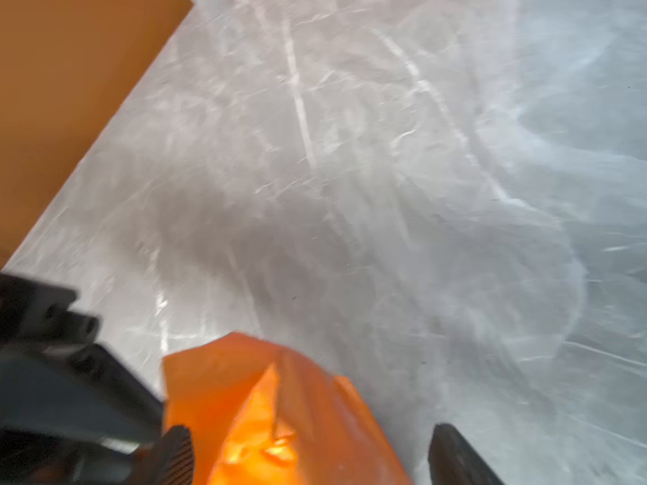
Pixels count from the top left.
Which of point column 483, row 75 and point column 335, row 53 is at the front, depth-wise? Answer: point column 483, row 75
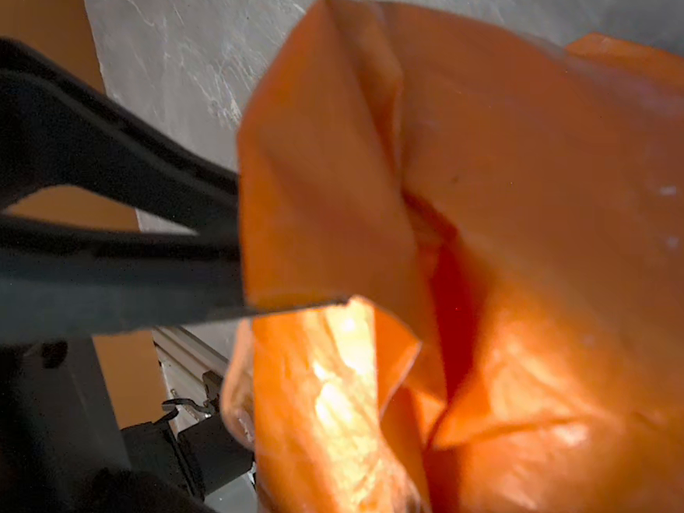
Which of point column 402, row 507 and point column 580, row 39 is at the front, depth-wise? Answer: point column 402, row 507
